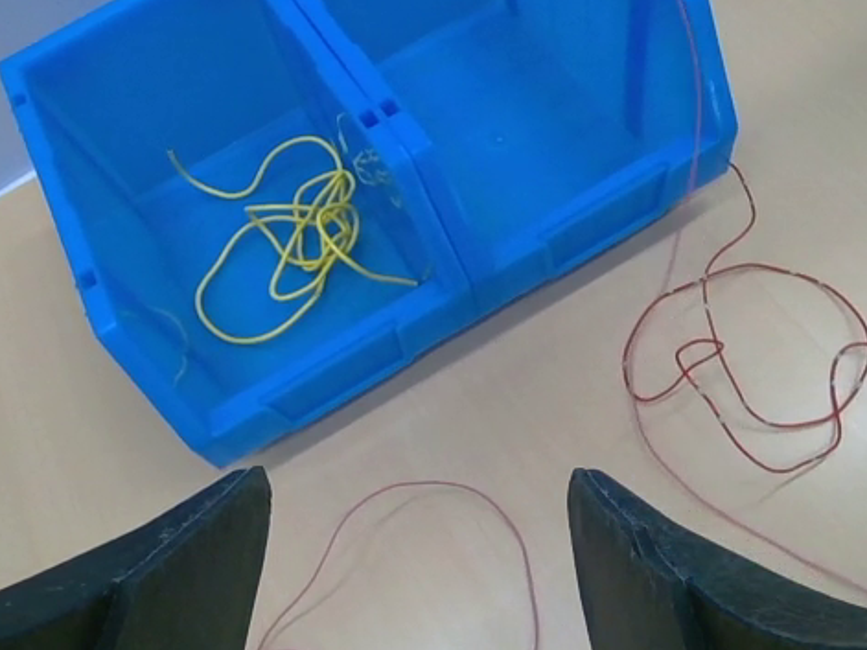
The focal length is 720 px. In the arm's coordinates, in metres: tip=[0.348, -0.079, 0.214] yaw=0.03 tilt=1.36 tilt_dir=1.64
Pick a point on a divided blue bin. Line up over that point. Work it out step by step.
Divided blue bin: pixel (510, 87)
Spot straight below the gripper: (521, 634)
Offset right in the picture: about 0.013 m
Offset up in the picture: about 0.330 m
Picture right, in the arm's axes = (cos(yaw), sin(yaw)) = (cos(0.03), sin(0.03)) = (1.000, 0.030)
Picture up, in the arm's axes = (-sin(yaw), cos(yaw)) = (-0.030, 1.000)
Move = offset right * picture right + offset up * picture up = 0.013 * (1.000, 0.030) + 0.330 * (-0.030, 1.000) = (0.003, 0.330) m
Goal = tip + move = (0.348, -0.079) + (0.003, 0.330) = (0.351, 0.251) m
Distance to move = sqrt(0.003^2 + 0.330^2) = 0.330 m
Lined up before the move (within 0.02 m)? 0.330 >= 0.02, so no
